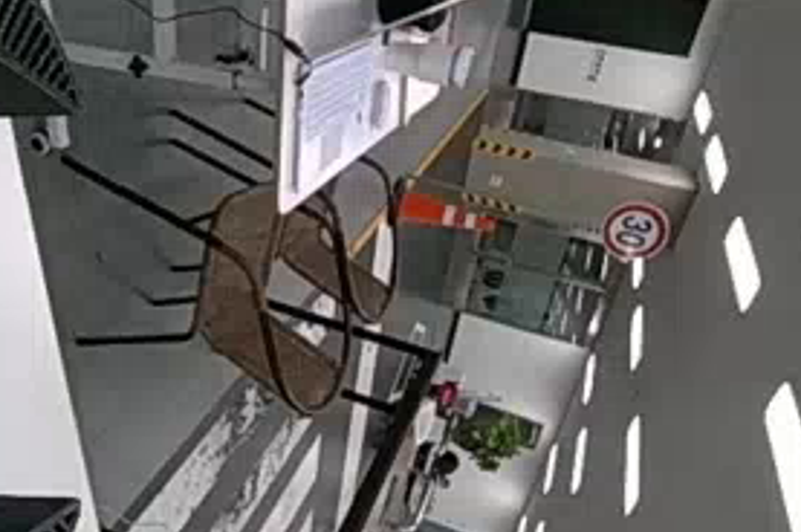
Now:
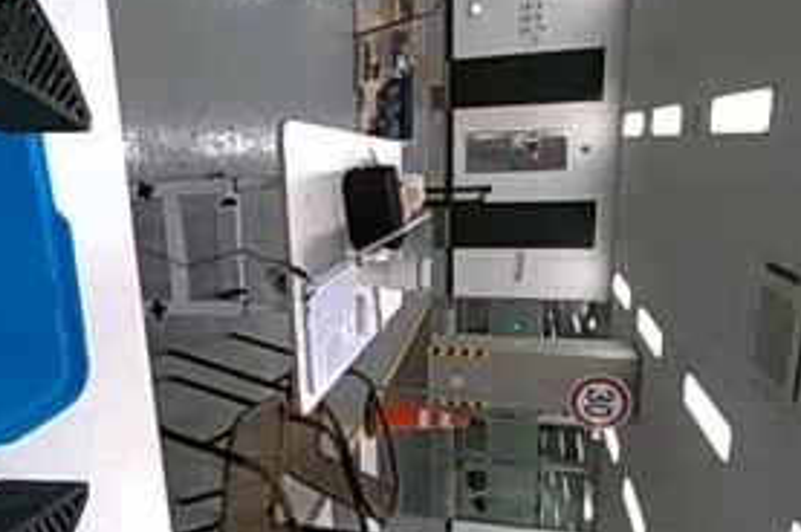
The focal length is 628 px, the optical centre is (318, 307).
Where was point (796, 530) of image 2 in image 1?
[784, 390]
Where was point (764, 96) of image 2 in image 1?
out of view
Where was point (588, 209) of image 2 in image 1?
[697, 8]
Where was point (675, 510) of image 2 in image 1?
[675, 345]
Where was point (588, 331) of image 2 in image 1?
[651, 150]
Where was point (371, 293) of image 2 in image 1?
[397, 80]
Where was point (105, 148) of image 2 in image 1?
out of view
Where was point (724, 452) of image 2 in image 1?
[745, 303]
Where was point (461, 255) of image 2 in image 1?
[535, 42]
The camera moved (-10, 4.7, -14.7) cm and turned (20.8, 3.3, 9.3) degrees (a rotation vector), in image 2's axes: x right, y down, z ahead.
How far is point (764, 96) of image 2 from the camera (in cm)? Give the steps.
Same point in image 1: out of view, so can't triangulate
Depth ≈ 424.4 cm
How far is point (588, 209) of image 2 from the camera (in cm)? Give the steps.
Same point in image 1: (697, 8)
Lens distortion: small
Corrected for the turn = (697, 8) rotated by (-20.8, -3.3, -9.3) degrees = (584, 214)
Disparity in y = 214 − 209 = 5 px, too small to triangulate
Depth ≈ 912.4 cm
